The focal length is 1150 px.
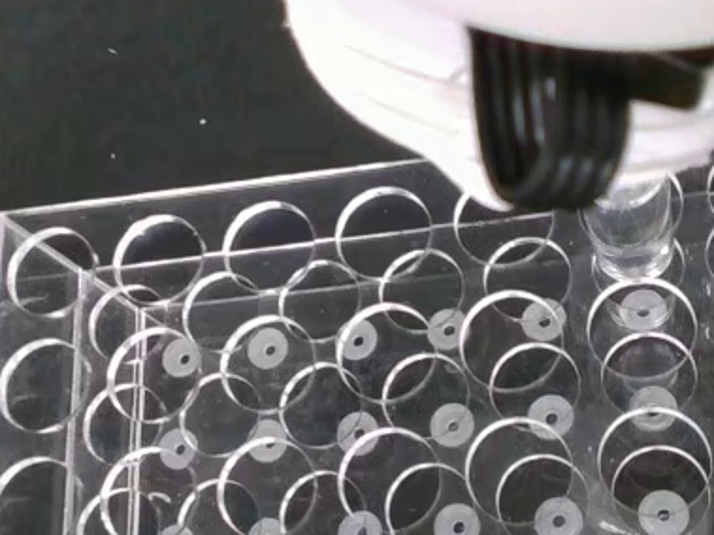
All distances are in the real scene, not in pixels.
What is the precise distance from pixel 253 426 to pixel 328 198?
0.079 metres

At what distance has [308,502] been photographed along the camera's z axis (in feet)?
0.916

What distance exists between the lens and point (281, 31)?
332 millimetres

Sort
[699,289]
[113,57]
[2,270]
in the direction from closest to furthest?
[2,270] → [699,289] → [113,57]

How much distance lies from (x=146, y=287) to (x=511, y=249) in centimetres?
9.3

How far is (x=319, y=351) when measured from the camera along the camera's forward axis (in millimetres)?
290

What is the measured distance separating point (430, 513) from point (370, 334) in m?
0.047

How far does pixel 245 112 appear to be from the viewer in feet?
1.068

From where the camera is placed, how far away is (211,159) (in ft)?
1.061

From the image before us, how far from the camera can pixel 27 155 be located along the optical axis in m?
0.340

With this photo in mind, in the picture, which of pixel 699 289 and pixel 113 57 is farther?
pixel 113 57

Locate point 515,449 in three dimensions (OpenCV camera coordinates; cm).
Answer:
(3.8, 4.3, 27.0)

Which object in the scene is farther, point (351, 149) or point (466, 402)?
point (351, 149)

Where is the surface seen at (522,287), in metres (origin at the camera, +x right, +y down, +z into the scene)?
(0.041, 0.005, 0.281)

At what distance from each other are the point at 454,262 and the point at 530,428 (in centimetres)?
4.5

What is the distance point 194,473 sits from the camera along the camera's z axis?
289 mm

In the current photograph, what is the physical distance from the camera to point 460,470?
0.893 feet

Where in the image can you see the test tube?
(633, 240)
